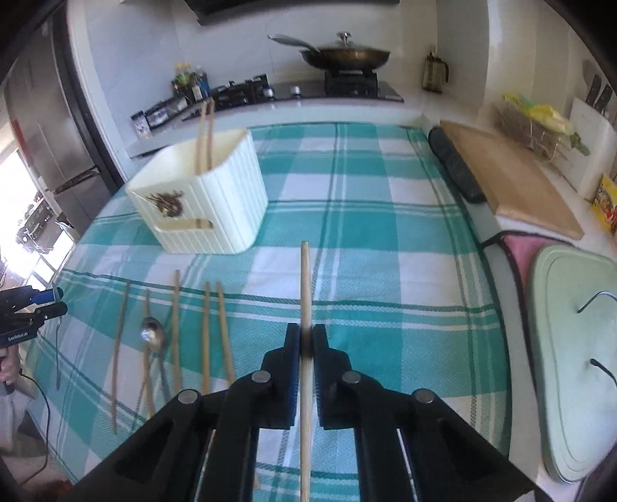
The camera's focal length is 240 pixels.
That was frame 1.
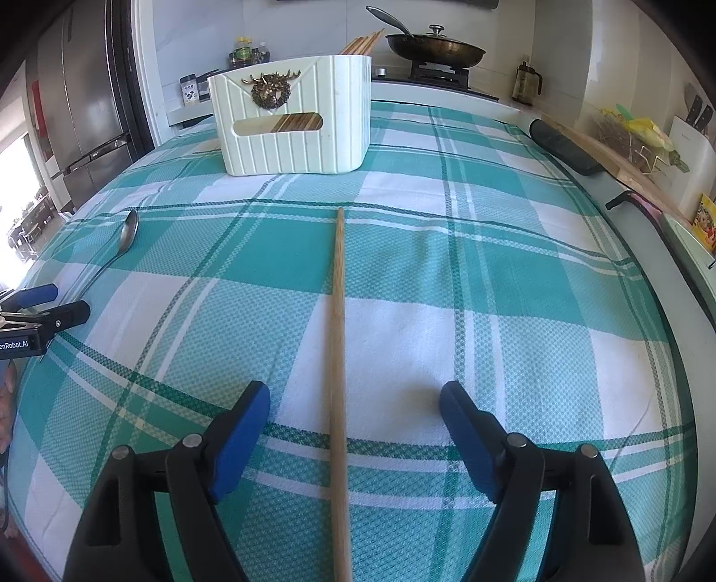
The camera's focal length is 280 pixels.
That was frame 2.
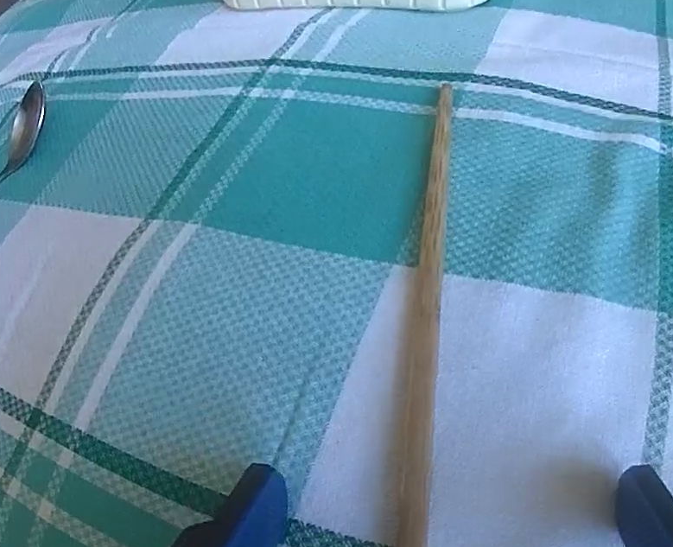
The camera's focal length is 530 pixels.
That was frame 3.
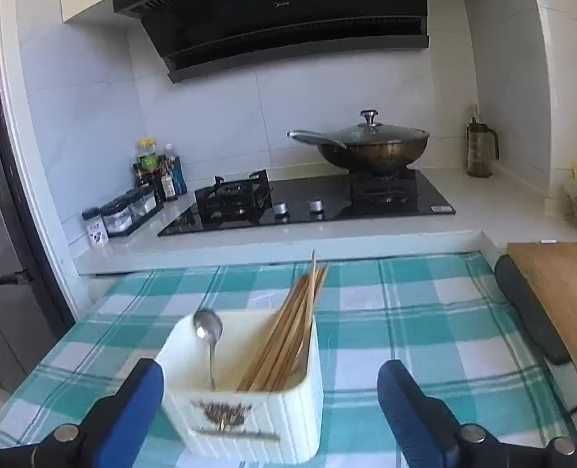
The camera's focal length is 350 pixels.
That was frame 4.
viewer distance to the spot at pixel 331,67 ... 1.099 m.
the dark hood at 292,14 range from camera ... 0.905 m.
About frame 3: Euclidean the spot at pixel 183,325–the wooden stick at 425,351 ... 0.072 m.
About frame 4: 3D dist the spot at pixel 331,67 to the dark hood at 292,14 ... 0.252 m.
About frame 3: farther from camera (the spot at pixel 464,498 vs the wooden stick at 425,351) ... The wooden stick at 425,351.
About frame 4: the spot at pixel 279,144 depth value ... 1.231 m.
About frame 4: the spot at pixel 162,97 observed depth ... 1.212 m.
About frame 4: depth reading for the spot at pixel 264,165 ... 1.271 m.
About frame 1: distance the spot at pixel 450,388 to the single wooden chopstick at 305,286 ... 0.177 m.
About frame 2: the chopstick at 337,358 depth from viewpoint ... 0.130 m.
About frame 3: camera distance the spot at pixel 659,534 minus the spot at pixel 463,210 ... -0.086 m.
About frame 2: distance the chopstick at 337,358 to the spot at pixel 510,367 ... 0.090 m.
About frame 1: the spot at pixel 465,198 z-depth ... 0.281 m.
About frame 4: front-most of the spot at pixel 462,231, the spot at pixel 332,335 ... The spot at pixel 332,335.
